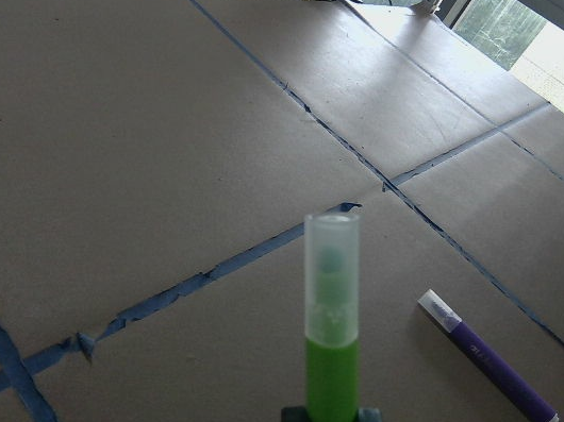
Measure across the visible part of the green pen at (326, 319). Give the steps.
Actual span ≈ 1.5 cm
Edge pixels: (305, 319), (357, 319)
Apparent span = 357 − 305 = 52 px
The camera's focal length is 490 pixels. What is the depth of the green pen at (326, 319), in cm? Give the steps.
Distance from the camera = focal length × actual span / apparent span = 490 × 1.5 / 52 = 14.1 cm
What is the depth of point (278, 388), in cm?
30.4
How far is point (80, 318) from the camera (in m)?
0.282
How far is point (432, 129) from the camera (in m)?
0.721
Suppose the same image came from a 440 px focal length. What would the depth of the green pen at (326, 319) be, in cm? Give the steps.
Distance from the camera = focal length × actual span / apparent span = 440 × 1.5 / 52 = 12.7 cm
